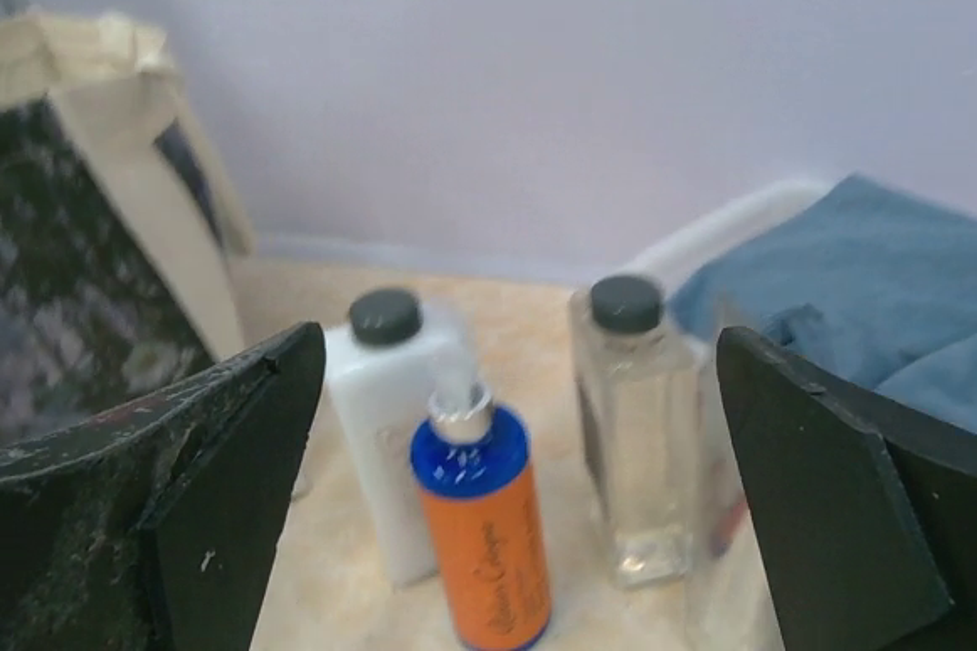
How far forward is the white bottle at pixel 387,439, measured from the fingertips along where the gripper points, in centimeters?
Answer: 6 cm.
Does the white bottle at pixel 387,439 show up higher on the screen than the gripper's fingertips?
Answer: No.
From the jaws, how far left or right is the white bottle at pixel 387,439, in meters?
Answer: Left by 0.07 m.
